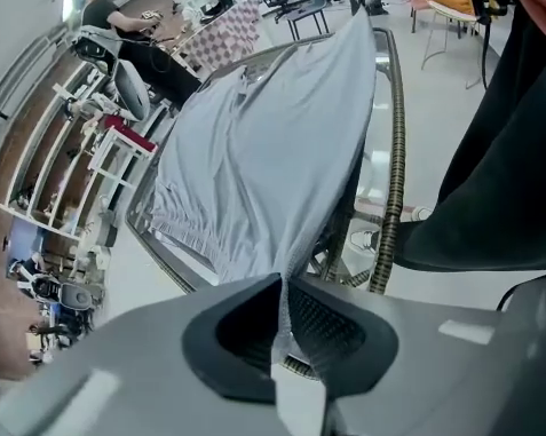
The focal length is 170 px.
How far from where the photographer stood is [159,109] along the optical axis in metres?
2.83

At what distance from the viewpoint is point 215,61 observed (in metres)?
1.32

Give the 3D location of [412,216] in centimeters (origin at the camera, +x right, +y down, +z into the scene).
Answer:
(62.3, 1.5, 64.5)

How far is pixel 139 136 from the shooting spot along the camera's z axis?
207.4 cm

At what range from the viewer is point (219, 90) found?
0.38 metres

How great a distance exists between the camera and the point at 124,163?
2.62m

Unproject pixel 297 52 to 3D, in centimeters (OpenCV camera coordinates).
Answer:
(5.5, -39.5, 29.7)

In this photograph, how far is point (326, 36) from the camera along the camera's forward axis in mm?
280

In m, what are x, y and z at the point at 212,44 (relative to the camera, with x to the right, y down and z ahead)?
(-0.606, -1.605, 1.087)

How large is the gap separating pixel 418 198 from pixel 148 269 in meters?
2.22

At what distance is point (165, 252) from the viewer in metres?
0.34

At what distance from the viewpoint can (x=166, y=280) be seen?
4.432ft

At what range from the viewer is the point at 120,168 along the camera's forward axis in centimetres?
261.7
